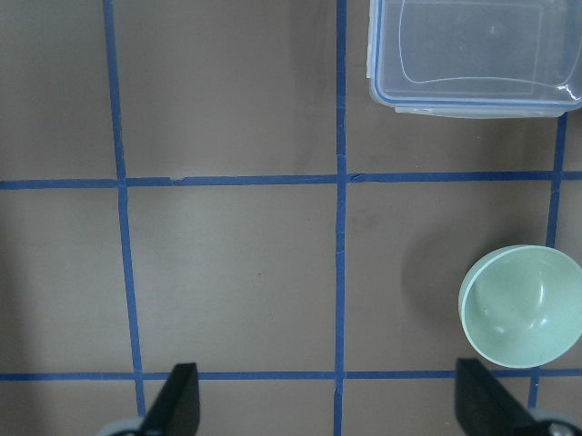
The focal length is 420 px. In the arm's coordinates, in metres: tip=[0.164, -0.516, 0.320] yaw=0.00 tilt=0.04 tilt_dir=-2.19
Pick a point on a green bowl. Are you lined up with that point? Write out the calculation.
Green bowl: at (520, 295)
Where the gripper would land: (311, 232)
Gap right in the picture ≈ 0.241 m
Gap up in the picture ≈ -0.076 m
Picture right, in the arm's axes = (cos(yaw), sin(yaw)) = (cos(0.00), sin(0.00)) = (1.000, 0.000)
Picture up, in the arm's axes = (-sin(yaw), cos(yaw)) = (0.000, 1.000)
Move = gap right · picture right + gap up · picture up = 0.241 · (1.000, 0.000) + (-0.076) · (0.000, 1.000) = (0.241, -0.076) m
Goal = tip + move = (0.164, -0.516) + (0.241, -0.076) = (0.405, -0.592) m
Distance to move = √(0.241² + (-0.076)²) = 0.253 m
Lined up (within 0.02 m)? 0.253 ≥ 0.02, so no
